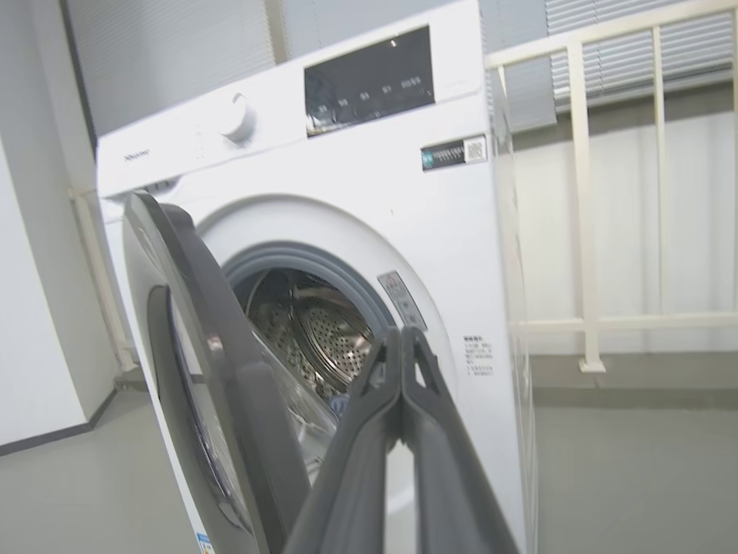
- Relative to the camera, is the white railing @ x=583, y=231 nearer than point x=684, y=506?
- No
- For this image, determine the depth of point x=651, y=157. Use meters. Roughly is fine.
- Roughly 0.95 meters
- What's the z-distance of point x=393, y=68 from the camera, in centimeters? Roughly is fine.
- Roughly 39 centimeters
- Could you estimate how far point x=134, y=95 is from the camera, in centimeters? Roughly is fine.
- Roughly 157 centimeters
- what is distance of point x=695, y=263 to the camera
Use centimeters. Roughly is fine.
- Roughly 96 centimeters
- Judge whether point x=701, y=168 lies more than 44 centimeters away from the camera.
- Yes
